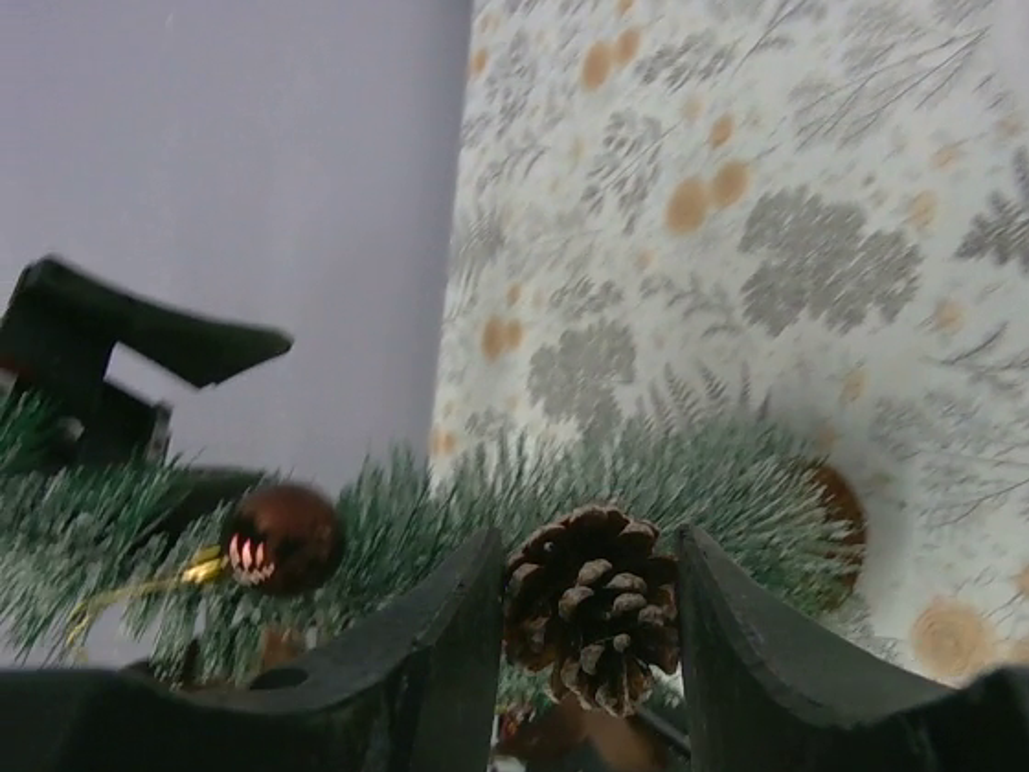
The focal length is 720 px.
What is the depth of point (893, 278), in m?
0.381
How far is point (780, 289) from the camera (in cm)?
44.0
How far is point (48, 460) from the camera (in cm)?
32.4
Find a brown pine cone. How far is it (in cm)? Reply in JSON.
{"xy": [590, 589], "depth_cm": 13.9}
